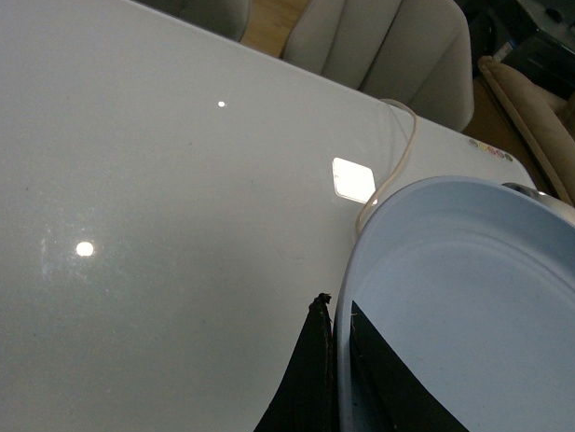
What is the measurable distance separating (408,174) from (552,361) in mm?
511

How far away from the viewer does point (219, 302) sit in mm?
354

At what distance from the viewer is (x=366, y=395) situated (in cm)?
7.2

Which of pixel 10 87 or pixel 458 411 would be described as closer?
pixel 458 411

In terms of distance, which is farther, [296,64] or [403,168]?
[296,64]

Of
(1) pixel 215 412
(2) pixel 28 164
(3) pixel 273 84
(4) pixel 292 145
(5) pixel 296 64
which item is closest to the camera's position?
(1) pixel 215 412

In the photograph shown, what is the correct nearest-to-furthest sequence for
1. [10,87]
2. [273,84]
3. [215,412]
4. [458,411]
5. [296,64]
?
[458,411] < [215,412] < [10,87] < [273,84] < [296,64]

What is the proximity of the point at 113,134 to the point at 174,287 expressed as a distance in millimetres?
194

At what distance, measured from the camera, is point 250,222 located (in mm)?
426

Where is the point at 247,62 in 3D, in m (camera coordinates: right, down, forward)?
(-0.066, -0.255, 0.617)

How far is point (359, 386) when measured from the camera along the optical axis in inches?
2.96

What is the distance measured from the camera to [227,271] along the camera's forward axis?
377 mm

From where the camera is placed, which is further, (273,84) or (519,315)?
(273,84)

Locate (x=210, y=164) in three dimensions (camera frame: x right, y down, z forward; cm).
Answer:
(-9.3, -6.2, 45.1)

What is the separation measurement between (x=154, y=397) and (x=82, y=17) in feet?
1.64

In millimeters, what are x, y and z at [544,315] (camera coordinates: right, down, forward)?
(112, 43, 160)

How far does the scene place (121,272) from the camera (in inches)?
12.96

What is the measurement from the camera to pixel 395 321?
127 mm

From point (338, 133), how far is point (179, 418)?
46.7cm

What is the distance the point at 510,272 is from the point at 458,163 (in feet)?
2.08

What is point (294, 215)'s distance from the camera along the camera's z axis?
463 mm

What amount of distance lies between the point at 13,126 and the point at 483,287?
0.43 meters

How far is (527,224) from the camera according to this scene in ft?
0.55
